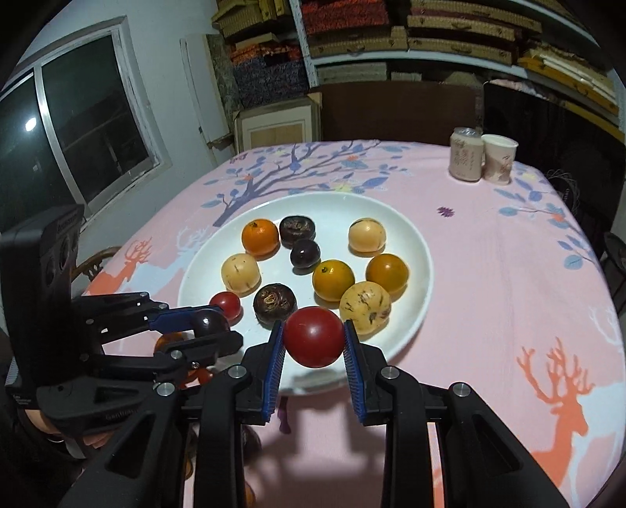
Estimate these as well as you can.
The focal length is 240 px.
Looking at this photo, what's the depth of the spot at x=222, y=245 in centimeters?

29.2 cm

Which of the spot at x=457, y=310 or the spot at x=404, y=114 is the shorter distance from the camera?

The spot at x=457, y=310

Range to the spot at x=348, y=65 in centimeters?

95.5 cm

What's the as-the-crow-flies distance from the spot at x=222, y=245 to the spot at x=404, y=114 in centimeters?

116.4 cm

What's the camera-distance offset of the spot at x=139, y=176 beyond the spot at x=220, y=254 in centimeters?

79.9 cm

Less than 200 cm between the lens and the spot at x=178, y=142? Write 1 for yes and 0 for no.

1

